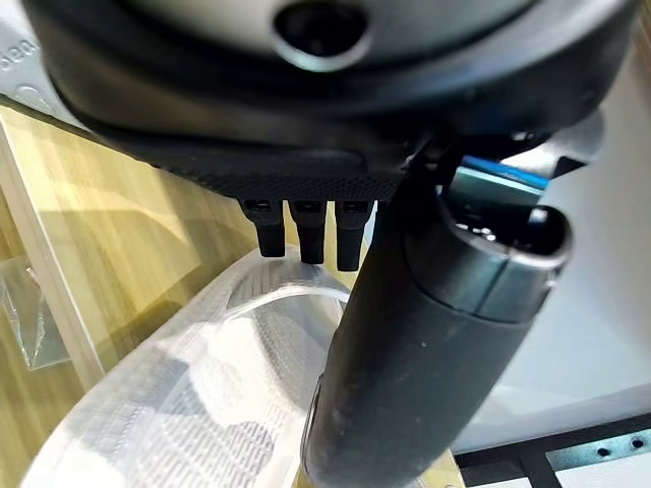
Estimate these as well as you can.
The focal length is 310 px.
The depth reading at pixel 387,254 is 2.4 inches.
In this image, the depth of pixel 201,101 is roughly 1.9 inches.
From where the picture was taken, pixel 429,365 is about 2.3 inches away.
